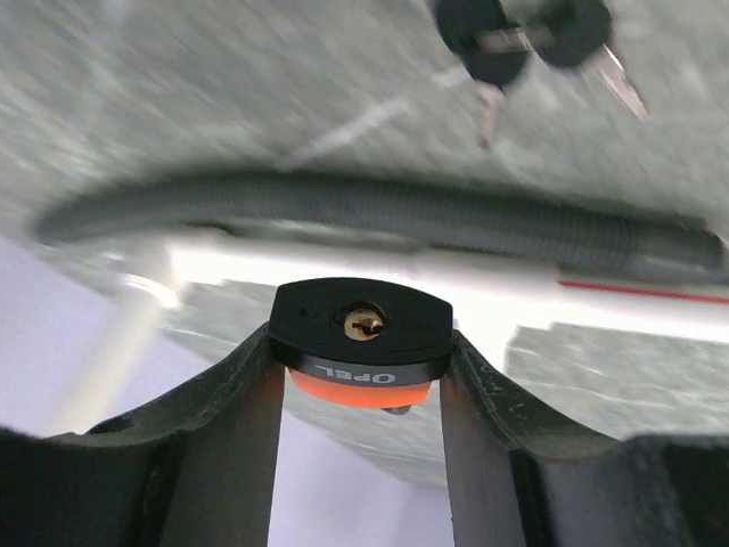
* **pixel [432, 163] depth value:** 21.5 centimetres
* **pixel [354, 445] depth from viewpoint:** 61.4 centimetres
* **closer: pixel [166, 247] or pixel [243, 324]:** pixel [166, 247]
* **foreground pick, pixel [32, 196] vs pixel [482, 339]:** pixel [482, 339]
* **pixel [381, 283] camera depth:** 13.4 centimetres
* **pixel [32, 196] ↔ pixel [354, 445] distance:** 43.7 centimetres
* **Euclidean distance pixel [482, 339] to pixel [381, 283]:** 14.9 centimetres
